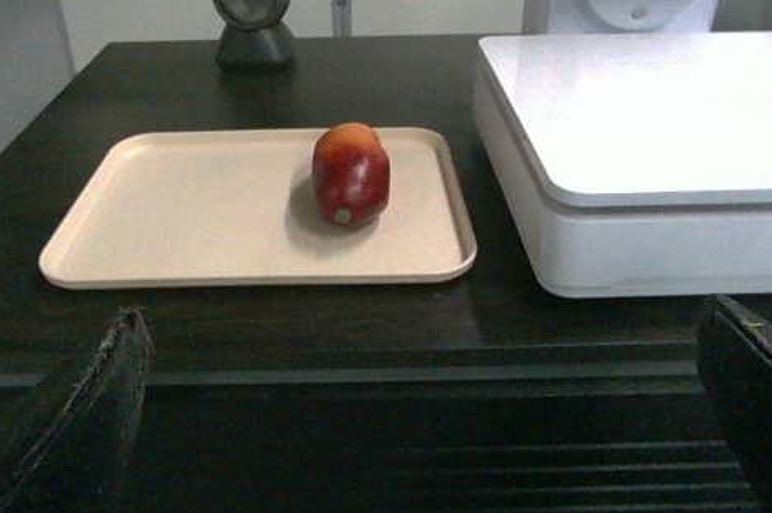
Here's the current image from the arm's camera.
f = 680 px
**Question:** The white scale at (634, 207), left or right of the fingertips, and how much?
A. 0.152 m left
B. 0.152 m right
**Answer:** B. 0.152 m right

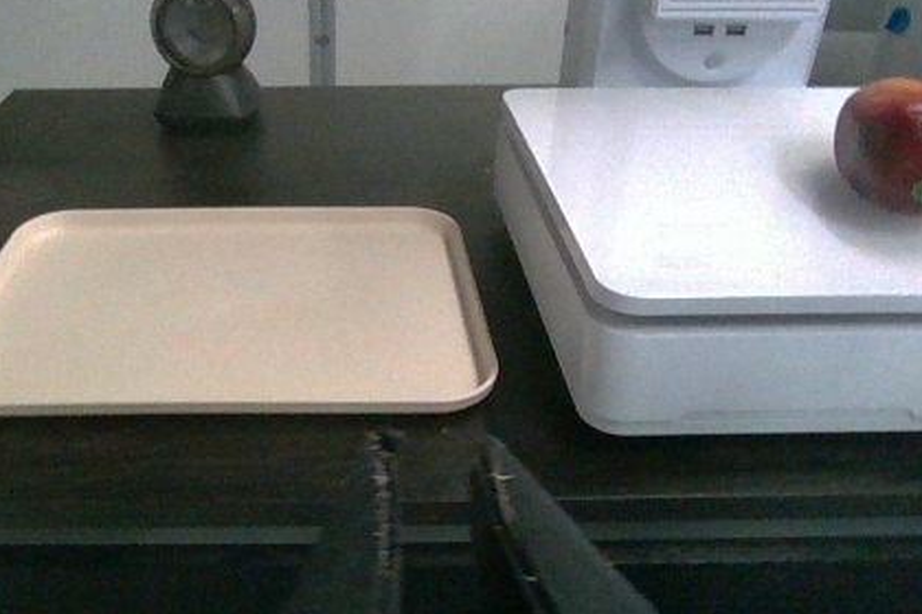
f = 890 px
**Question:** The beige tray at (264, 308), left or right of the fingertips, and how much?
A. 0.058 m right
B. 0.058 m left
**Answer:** B. 0.058 m left

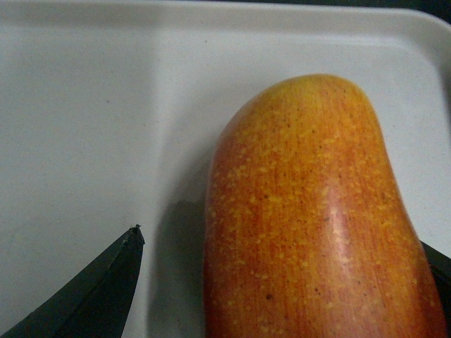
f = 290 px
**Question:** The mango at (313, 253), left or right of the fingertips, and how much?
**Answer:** 0.008 m right

